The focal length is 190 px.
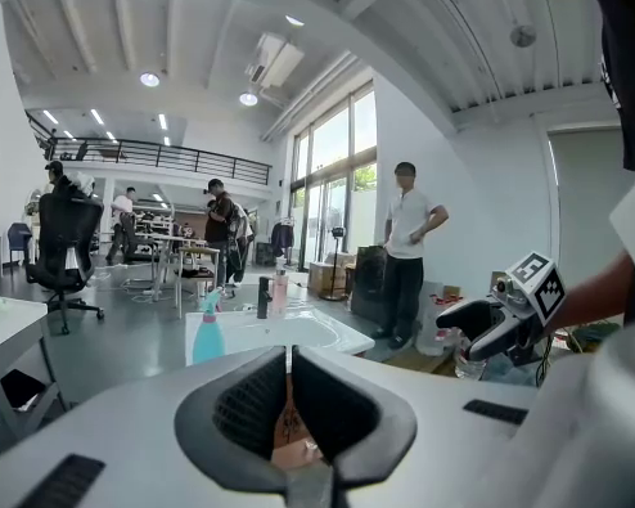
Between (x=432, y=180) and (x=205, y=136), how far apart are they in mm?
6599

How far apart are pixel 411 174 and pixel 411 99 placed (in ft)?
3.02

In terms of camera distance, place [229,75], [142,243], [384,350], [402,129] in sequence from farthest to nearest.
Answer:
[229,75]
[402,129]
[142,243]
[384,350]

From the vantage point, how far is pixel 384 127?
3034 millimetres

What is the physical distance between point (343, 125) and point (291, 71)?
2027 millimetres

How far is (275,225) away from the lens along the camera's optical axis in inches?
219.93

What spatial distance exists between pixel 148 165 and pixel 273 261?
196.13 inches

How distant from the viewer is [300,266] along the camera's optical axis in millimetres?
5491

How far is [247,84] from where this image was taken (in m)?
4.84

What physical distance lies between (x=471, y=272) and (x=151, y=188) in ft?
27.46

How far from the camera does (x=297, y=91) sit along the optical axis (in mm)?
5043

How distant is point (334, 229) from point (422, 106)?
203.8 centimetres

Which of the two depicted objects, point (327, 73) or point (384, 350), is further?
point (327, 73)

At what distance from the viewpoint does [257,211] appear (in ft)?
22.37

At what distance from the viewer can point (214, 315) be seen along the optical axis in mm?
403

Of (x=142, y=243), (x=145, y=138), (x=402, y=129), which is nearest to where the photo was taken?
(x=142, y=243)

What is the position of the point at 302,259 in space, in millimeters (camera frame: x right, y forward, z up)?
(-412, 5453, -145)

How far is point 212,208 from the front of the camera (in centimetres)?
223.5

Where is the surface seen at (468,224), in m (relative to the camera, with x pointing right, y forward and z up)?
(1.882, 2.147, 0.357)

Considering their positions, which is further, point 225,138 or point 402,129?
point 225,138

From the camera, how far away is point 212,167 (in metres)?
5.46

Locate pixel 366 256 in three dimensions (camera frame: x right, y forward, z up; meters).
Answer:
(0.624, 2.450, -0.033)
